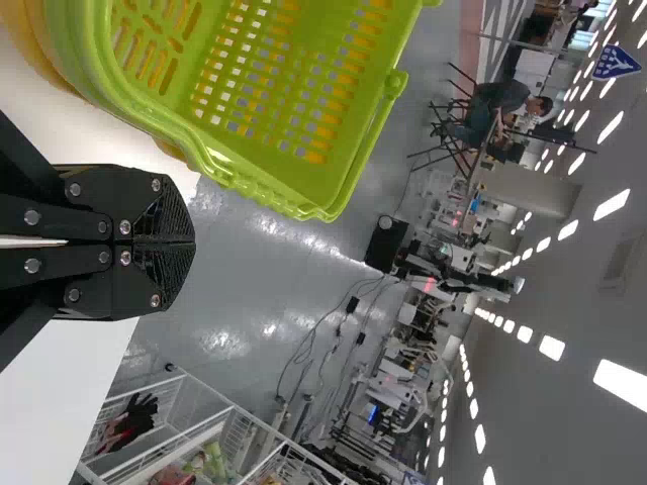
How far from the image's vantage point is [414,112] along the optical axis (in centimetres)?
410.0

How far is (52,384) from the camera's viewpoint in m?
0.416

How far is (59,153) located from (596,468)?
15.261ft

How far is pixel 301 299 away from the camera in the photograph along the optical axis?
3156 mm

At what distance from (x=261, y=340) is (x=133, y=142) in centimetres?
248.6

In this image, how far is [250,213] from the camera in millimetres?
2010

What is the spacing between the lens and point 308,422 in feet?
16.578

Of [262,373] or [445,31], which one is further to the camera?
[445,31]

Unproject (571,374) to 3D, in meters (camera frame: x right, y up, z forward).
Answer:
(2.984, -1.650, 4.835)

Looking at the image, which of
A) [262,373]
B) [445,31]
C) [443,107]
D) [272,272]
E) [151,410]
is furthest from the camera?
[443,107]

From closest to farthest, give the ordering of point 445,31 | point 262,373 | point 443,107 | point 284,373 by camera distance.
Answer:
point 262,373 < point 284,373 < point 445,31 < point 443,107

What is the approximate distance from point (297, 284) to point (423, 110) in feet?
8.466

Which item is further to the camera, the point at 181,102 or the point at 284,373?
the point at 284,373

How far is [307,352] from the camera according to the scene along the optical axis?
12.678ft

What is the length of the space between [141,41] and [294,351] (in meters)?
3.369

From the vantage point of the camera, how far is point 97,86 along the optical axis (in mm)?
121

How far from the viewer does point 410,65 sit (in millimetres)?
3430

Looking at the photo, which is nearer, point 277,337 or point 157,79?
point 157,79

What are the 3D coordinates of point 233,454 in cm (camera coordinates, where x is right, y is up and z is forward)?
(-71.1, -160.7, 296.0)

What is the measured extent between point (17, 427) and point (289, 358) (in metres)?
3.158

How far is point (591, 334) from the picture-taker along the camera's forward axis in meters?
4.760

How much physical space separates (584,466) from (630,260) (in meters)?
2.385

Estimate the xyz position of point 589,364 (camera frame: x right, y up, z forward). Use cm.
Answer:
(299.3, -142.4, 451.2)
